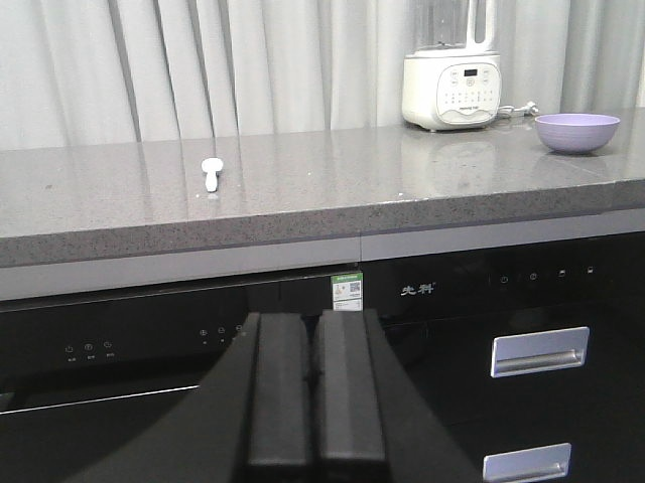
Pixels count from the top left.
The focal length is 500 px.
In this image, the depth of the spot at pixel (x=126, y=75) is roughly 120.1 centimeters.
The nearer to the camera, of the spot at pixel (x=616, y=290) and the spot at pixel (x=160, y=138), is the spot at pixel (x=616, y=290).
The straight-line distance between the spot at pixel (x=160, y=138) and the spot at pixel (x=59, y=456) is 74.7 centimeters.
